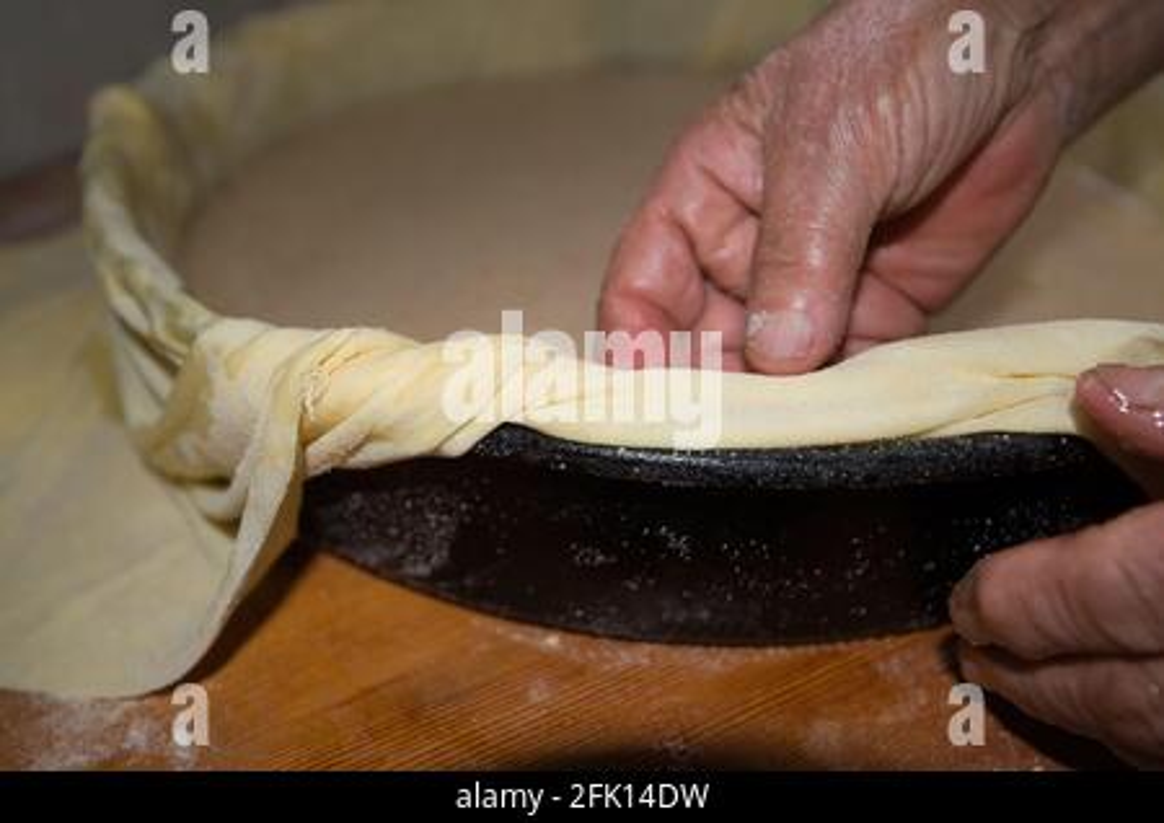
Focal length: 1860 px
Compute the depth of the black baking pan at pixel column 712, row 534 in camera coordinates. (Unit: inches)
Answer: 18.8
